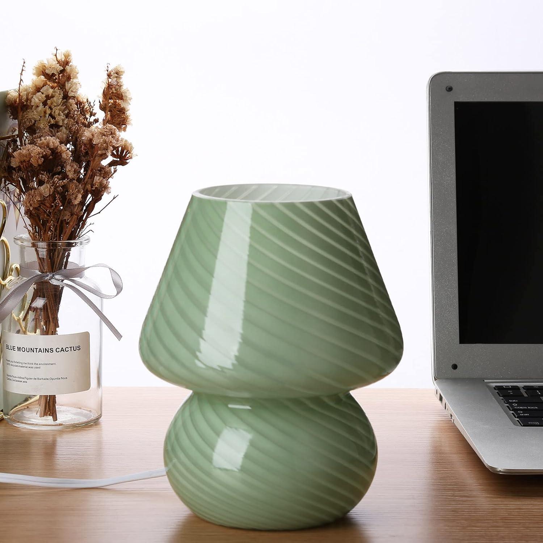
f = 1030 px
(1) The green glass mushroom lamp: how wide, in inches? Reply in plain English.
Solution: The green glass mushroom lamp: about 5.5 in.
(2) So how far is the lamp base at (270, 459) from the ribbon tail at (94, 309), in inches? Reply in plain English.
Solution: Around 9.9 in, point to point.
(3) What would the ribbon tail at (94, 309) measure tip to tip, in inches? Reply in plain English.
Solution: Roughly 2.2 in at its longest.
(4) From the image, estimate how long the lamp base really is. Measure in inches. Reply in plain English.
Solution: About 4.6 in.
